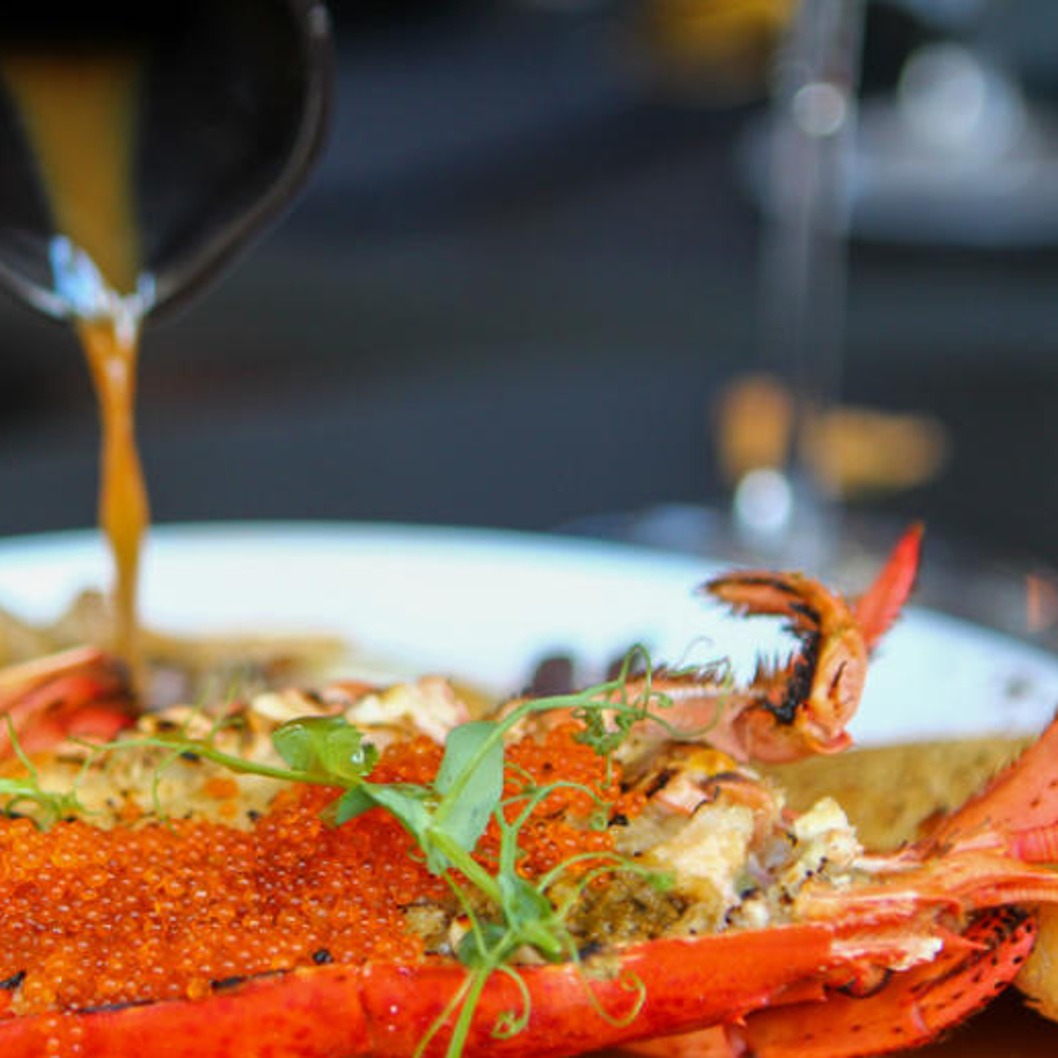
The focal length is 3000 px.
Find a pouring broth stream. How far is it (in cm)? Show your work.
Position in the image: (99, 265)
Edge pixels: (68, 50), (136, 670)
Size in pixels = √((136 - 68)² + (670 - 50)²) = 624 px
Physical size ≈ 8.8 cm
Distance from the camera = focal length · physical size / size in pixels = 3000 · 8.8 / 624 = 42.3 cm
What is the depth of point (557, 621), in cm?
44.7
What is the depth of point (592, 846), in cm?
33.1
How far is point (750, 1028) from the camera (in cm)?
33.7
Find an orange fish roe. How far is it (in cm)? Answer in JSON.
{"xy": [17, 909], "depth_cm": 33.6}
